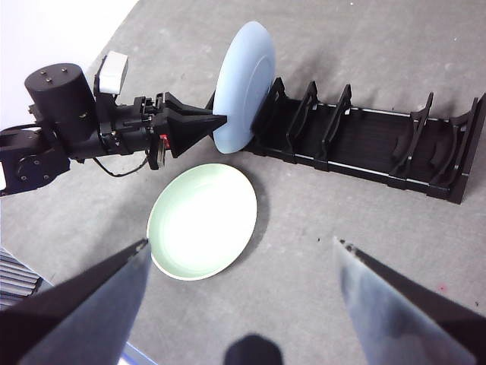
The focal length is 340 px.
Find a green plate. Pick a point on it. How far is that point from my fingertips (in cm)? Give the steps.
Where the fingertips would meet: at (248, 247), depth ≈ 13.4 cm
Green plate: at (203, 216), depth ≈ 58.0 cm
Forward = object depth − fingertip depth = 58.0 − 13.4 = 44.6 cm
Right of the fingertips ≈ -7.8 cm
Down from the fingertips ≈ 3.4 cm
Straight-line distance = √(forward² + right² + down²) = √(44.6² + (-7.8)² + 3.4²) = 45.4 cm
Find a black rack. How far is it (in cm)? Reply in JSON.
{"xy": [414, 151], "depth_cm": 44.3}
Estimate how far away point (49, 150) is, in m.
0.397
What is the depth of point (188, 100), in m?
0.726
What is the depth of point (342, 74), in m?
0.607
